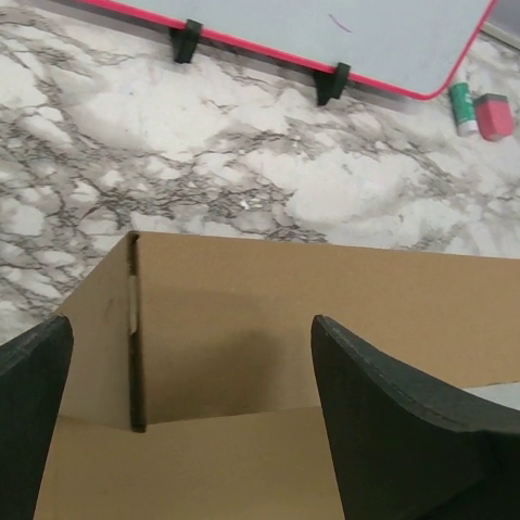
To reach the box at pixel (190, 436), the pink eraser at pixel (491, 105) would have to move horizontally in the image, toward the left.
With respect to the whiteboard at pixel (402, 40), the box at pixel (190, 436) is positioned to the left in the frame.
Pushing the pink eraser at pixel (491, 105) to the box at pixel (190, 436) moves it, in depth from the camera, closer
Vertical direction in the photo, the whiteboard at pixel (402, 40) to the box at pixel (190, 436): down.
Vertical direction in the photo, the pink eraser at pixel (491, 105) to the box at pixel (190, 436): down.
